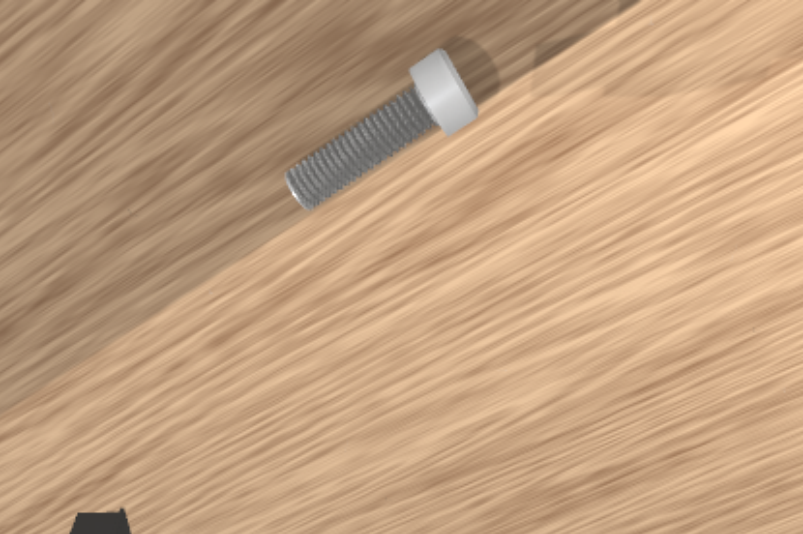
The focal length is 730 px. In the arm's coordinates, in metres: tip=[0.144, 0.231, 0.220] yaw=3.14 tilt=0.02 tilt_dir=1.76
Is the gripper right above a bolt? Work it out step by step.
Bolt: at (387, 130)
Spot straight below the gripper: (397, 142)
Gap right in the image ≈ -0.003 m
Gap up in the image ≈ 0.004 m
Image right, in the arm's axes = (cos(yaw), sin(yaw)) = (cos(3.14), sin(3.14)) = (-1.000, 0.002)
Image up, in the arm's axes = (-sin(yaw), cos(yaw)) = (-0.002, -1.000)
Move = gap right × image right + gap up × image up = -0.003 × (-1.000, 0.002) + 0.004 × (-0.002, -1.000) = (0.003, -0.004) m
Goal = tip + move = (0.144, 0.231) + (0.003, -0.004) = (0.147, 0.227) m
Distance to move = √(0.003² + (-0.004)²) = 0.005 m
Lined up (within 0.02 m)? 0.005 < 0.02, so yes
